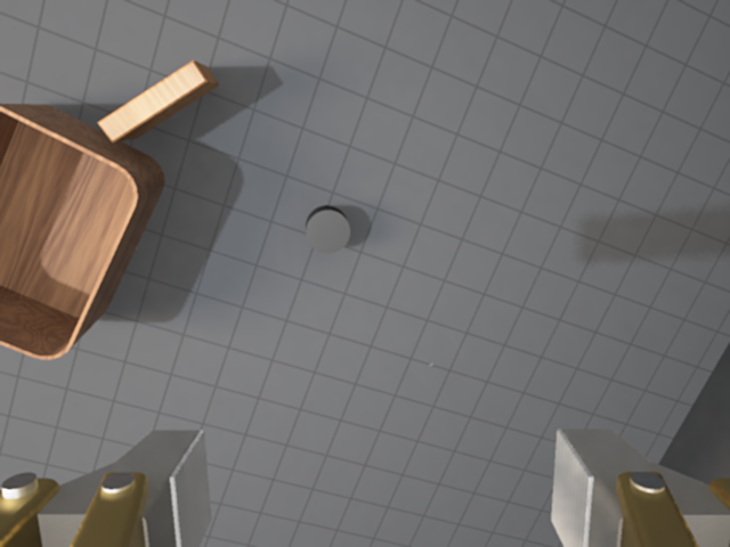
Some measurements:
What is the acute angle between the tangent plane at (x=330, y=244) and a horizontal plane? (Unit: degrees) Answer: 0
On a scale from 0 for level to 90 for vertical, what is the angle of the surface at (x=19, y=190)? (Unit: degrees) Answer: 0
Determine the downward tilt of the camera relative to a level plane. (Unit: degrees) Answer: 72
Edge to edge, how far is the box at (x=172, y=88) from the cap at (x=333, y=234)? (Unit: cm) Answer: 8.1
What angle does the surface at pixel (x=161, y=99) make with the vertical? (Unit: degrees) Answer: 89
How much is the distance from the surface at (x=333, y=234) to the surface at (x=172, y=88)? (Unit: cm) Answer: 10.6
